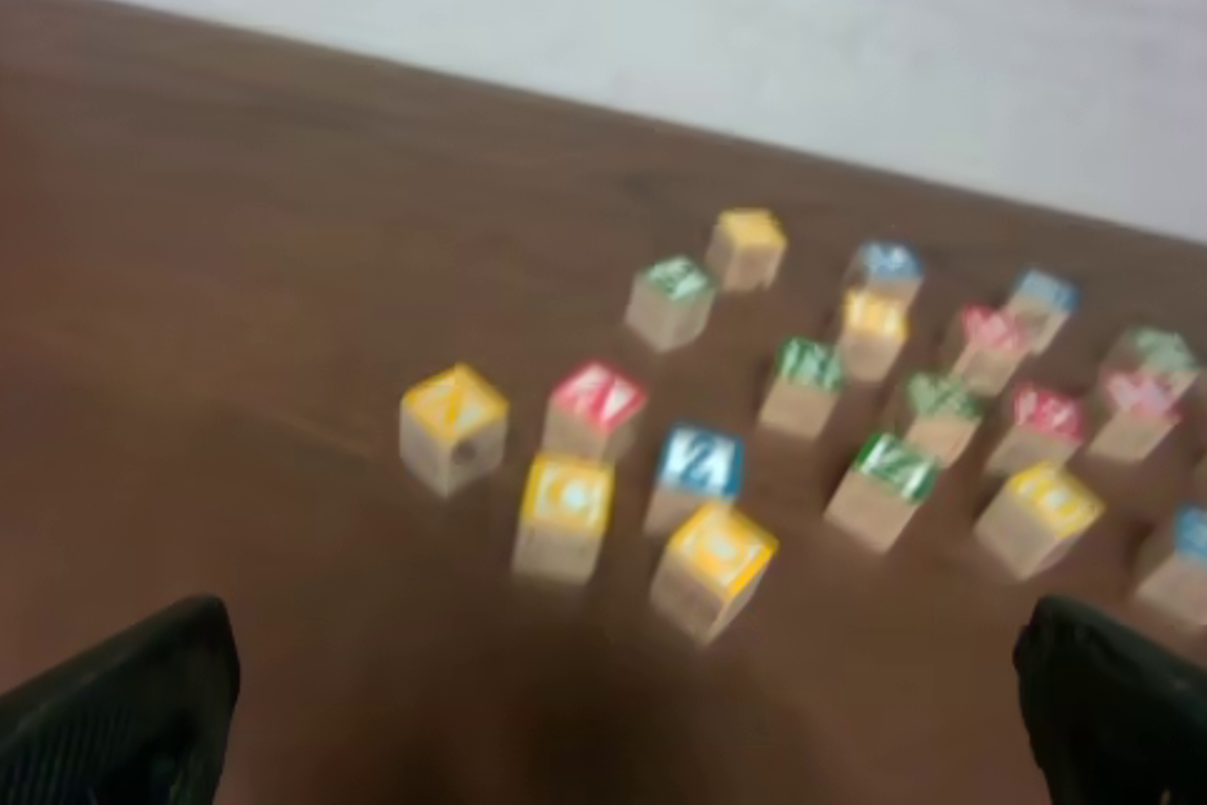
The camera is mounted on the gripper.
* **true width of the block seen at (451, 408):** 5 cm
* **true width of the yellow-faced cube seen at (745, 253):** 4 cm
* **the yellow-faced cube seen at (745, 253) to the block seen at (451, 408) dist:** 20 cm
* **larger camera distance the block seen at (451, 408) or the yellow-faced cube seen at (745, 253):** The yellow-faced cube
